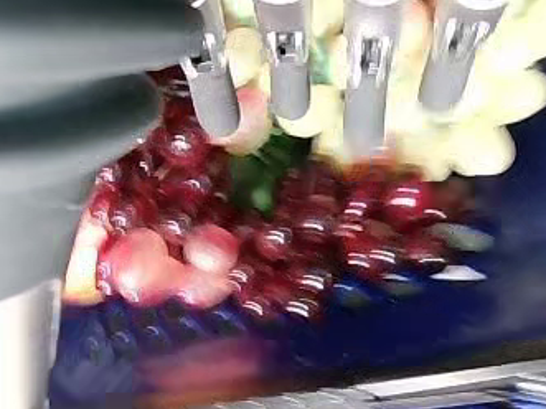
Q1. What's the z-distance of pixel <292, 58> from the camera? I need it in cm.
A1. 15.0

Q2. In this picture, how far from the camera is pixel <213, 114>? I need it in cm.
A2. 16.6

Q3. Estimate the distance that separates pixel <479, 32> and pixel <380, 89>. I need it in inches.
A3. 1.3

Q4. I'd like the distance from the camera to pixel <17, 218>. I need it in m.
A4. 0.055

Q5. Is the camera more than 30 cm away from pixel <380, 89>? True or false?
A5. false

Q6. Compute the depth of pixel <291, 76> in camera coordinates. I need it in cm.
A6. 15.6

